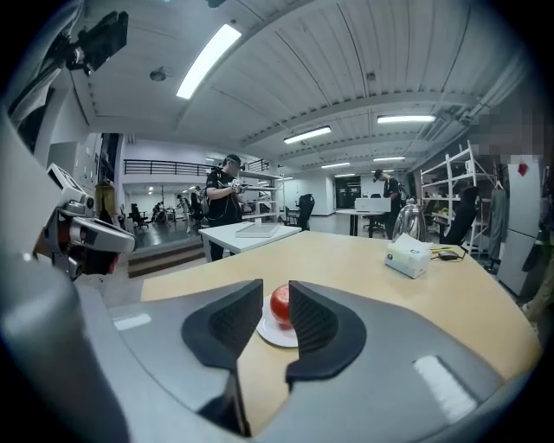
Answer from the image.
| point column 248, row 144 camera range | 11.2ft |
| depth to point column 280, row 317 | 0.6ft |
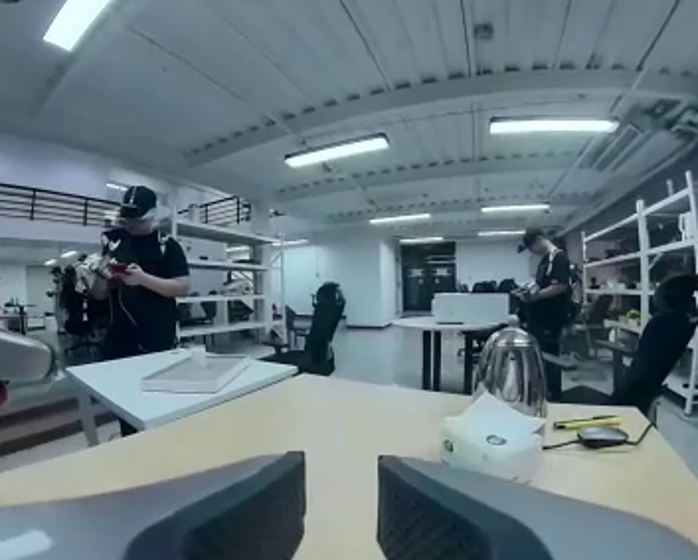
| point column 347, row 165 camera range | 14.1ft |
| depth to point column 534, row 161 | 12.2ft |
